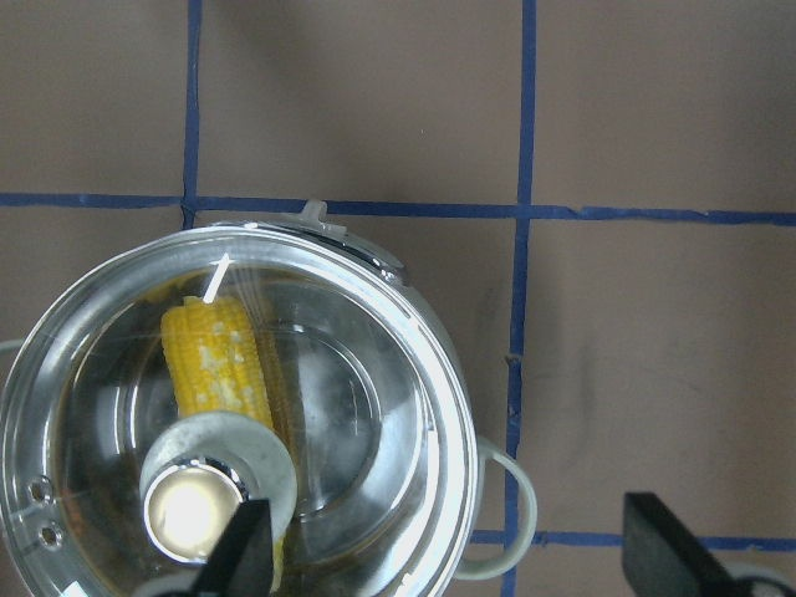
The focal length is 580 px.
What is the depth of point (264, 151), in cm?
41.5
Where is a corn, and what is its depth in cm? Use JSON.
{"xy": [208, 336], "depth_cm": 32.6}
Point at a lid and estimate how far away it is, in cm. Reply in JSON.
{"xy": [371, 422], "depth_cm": 38.4}
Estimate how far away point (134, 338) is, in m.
0.328
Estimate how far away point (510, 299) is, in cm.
41.6
